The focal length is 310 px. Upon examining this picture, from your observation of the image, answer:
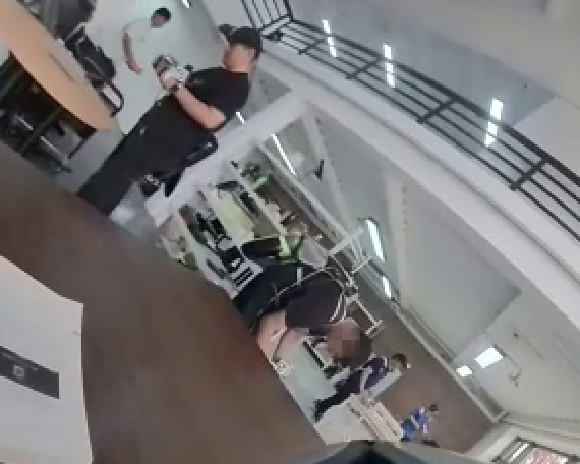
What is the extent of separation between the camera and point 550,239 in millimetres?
1797

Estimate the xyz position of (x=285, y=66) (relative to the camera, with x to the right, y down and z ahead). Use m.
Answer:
(-0.127, -2.349, 4.274)

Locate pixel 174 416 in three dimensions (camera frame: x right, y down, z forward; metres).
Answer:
(-0.224, 0.319, 0.495)

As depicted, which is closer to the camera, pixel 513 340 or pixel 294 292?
pixel 294 292

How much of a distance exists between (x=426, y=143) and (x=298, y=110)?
181.3cm

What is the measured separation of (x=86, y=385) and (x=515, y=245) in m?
2.554

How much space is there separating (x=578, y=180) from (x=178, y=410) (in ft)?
11.439

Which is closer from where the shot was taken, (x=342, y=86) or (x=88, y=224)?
(x=88, y=224)

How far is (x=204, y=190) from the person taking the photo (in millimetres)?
3754

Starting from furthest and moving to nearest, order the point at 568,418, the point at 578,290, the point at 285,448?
the point at 568,418
the point at 578,290
the point at 285,448

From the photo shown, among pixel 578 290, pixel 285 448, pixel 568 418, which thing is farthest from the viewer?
pixel 568 418

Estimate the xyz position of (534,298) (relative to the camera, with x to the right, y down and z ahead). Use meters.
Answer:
(1.857, 0.459, 1.842)

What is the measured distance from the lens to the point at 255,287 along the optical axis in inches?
70.08

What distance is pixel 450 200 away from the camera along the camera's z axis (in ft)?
7.708

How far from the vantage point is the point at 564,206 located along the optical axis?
2.107m

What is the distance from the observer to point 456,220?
2.337 meters

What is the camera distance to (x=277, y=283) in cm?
172.8

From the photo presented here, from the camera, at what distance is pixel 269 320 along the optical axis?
159.9 centimetres

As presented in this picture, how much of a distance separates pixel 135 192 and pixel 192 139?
2560 mm

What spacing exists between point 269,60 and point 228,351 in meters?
4.673

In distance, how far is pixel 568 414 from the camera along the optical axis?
8.148 feet

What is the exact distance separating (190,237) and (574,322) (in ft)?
12.479

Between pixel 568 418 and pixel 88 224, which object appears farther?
pixel 568 418
